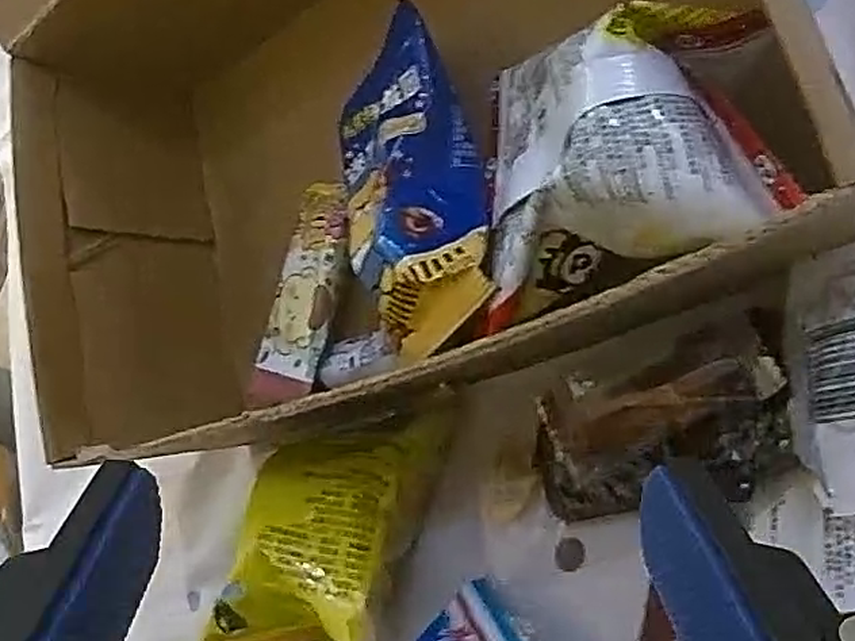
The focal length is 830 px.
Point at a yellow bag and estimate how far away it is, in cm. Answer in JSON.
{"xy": [332, 513], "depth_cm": 24.4}
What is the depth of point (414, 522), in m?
0.265
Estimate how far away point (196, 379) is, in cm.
35.1
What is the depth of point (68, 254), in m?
0.324
